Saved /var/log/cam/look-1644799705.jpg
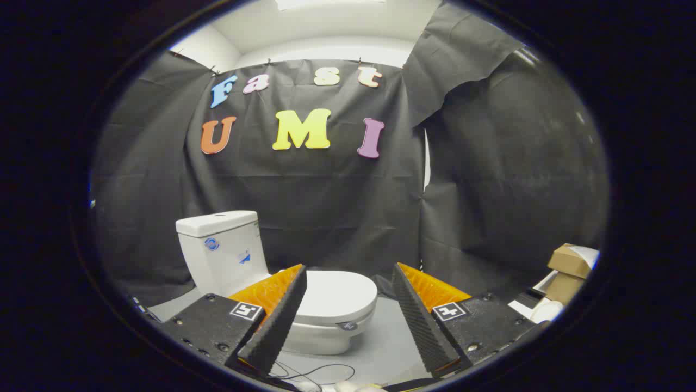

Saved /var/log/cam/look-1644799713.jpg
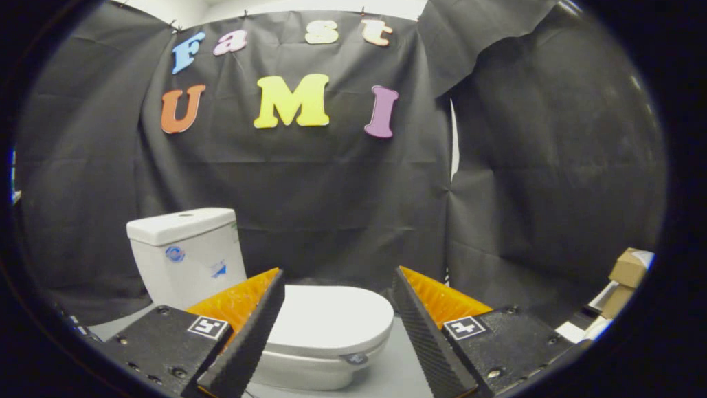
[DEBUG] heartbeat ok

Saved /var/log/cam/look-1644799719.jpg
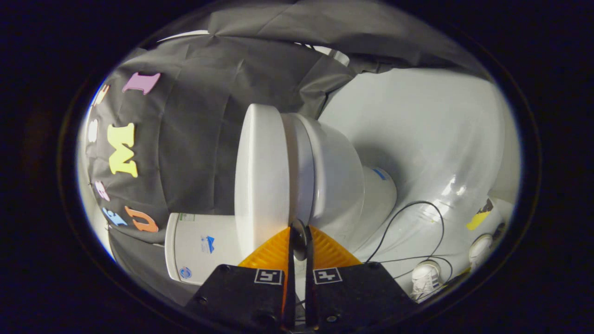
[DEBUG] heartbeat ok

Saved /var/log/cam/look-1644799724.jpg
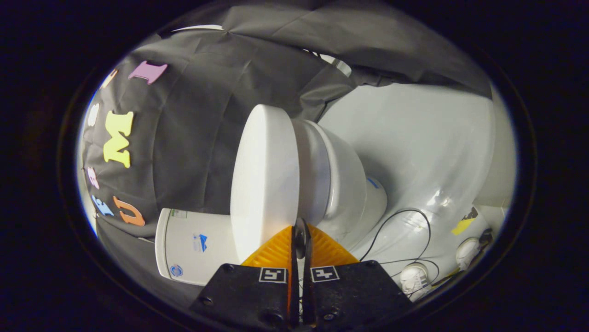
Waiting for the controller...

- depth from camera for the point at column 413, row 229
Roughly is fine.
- approx. 33 cm
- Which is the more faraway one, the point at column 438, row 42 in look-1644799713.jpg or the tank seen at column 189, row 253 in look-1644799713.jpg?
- the point at column 438, row 42 in look-1644799713.jpg
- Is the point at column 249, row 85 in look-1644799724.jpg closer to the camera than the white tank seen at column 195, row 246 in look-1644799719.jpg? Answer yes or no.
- no
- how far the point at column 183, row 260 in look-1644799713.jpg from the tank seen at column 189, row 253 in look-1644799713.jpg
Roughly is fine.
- approx. 3 cm
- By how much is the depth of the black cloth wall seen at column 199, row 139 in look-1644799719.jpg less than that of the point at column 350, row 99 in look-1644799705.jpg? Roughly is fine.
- 29 cm
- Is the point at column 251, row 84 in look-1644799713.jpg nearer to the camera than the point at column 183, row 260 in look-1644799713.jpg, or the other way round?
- the point at column 183, row 260 in look-1644799713.jpg
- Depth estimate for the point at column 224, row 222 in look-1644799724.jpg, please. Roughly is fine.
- approx. 50 cm
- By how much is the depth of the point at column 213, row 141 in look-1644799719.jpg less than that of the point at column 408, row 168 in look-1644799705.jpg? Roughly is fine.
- 29 cm
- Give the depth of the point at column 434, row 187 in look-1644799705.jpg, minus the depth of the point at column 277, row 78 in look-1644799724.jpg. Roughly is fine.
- 23 cm
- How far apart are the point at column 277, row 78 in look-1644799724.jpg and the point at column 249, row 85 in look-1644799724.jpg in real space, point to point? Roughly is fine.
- approx. 19 cm
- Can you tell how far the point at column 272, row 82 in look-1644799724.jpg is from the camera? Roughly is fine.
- approx. 78 cm
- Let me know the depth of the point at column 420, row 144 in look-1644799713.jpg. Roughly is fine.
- approx. 110 cm
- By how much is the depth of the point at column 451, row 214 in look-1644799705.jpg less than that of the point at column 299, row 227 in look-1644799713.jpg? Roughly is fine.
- 35 cm
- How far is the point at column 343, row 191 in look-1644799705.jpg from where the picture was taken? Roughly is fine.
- approx. 120 cm
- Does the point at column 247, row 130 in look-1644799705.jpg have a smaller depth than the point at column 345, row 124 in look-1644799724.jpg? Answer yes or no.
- no
